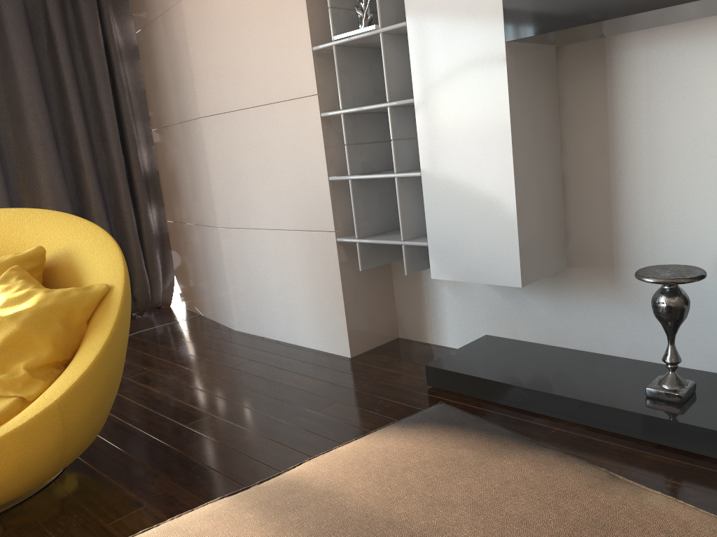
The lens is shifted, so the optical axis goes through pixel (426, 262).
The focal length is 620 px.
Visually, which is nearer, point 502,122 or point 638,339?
point 502,122

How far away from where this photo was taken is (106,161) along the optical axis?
14.6 ft

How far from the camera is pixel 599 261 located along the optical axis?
2.68 m

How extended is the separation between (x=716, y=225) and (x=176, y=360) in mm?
2949

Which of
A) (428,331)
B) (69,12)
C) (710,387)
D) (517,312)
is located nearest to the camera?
(710,387)

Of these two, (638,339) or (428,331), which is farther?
(428,331)

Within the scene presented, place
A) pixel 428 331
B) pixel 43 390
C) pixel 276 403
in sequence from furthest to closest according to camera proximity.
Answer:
pixel 428 331 → pixel 276 403 → pixel 43 390

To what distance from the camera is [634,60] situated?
2.40 meters

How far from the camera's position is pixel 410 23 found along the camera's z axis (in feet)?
8.54

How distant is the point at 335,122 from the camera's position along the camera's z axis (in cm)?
318

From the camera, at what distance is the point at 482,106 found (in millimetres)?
2456

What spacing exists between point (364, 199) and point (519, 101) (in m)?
1.03

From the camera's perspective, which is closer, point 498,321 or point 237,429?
point 237,429

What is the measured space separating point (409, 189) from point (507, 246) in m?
0.64

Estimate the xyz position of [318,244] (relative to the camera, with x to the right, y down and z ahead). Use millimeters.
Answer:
(-585, -98, 3335)

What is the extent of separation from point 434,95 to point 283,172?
3.84 feet

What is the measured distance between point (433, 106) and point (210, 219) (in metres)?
2.09

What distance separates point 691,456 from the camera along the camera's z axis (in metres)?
2.07

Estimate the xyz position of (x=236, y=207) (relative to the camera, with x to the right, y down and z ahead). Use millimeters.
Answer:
(-1169, -339, 3791)

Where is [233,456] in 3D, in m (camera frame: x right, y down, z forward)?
(-0.74, 0.75, 2.38)

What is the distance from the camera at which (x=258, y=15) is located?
3260mm

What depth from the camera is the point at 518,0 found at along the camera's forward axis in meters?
2.25

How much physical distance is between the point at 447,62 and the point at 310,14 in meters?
0.92
